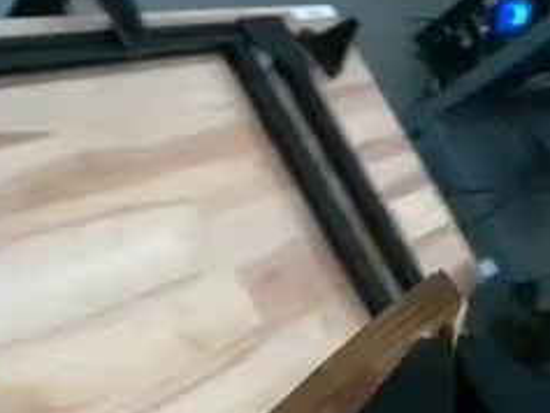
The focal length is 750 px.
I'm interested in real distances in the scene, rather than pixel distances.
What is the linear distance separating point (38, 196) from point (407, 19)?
91.76 inches

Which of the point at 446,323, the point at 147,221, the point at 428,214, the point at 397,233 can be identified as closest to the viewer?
the point at 446,323

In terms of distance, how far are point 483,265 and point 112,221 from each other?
40.2cm

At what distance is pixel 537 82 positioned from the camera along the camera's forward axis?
8.703 feet

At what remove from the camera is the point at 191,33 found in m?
0.66

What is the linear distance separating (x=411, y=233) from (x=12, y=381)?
16.06 inches

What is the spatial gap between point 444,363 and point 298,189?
581mm

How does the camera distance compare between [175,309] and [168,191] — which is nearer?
[175,309]

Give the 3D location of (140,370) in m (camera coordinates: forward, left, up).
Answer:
(0.501, 0.086, -0.107)

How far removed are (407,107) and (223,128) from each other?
1837 mm

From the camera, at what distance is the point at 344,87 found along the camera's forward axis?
0.78m

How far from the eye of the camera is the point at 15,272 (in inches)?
19.02

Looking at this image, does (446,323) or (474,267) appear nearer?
(446,323)

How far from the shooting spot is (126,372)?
49.4 cm

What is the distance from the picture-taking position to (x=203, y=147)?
624 mm

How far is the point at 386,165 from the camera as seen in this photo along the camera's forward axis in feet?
2.50

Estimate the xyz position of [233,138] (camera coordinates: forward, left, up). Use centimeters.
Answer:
(65.1, 3.3, 5.7)

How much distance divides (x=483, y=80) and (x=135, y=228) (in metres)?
1.54

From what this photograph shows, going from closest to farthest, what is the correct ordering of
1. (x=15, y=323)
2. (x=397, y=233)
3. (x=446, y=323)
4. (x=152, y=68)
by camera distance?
(x=446, y=323)
(x=15, y=323)
(x=152, y=68)
(x=397, y=233)

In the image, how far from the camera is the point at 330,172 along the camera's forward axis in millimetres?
705

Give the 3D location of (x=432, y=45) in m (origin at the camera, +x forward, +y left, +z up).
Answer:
(2.564, -0.545, 0.554)

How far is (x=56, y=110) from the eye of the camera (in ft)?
1.82

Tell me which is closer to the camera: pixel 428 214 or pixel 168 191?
pixel 168 191
